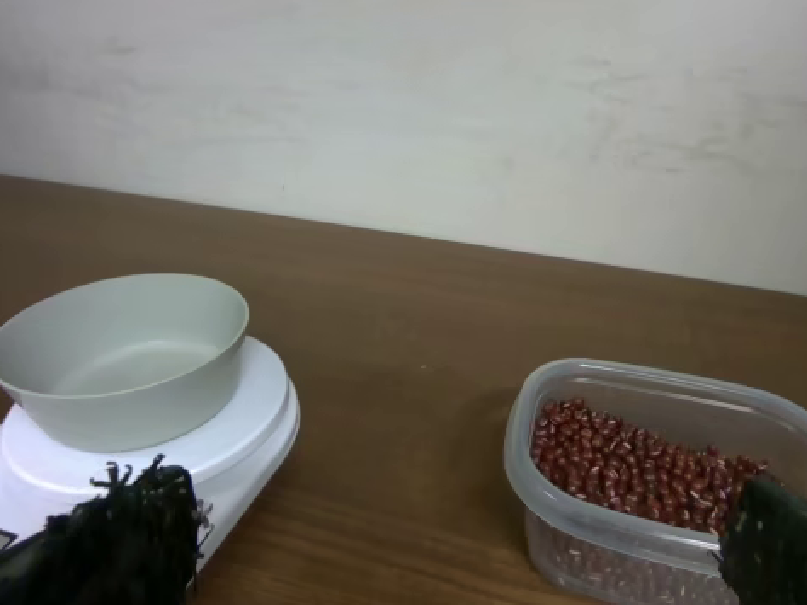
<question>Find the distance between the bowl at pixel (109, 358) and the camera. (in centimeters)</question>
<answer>33.2 centimeters</answer>
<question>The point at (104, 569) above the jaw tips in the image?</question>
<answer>no</answer>
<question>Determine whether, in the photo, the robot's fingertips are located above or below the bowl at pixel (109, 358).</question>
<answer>below</answer>
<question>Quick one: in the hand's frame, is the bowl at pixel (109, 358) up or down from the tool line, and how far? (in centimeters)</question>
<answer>down: 10.0 centimeters</answer>
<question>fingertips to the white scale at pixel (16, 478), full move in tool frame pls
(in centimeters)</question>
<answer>left: 22.4 centimeters, down: 12.1 centimeters and forward: 13.4 centimeters</answer>
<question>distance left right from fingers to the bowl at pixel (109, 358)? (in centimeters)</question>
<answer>left: 22.0 centimeters</answer>
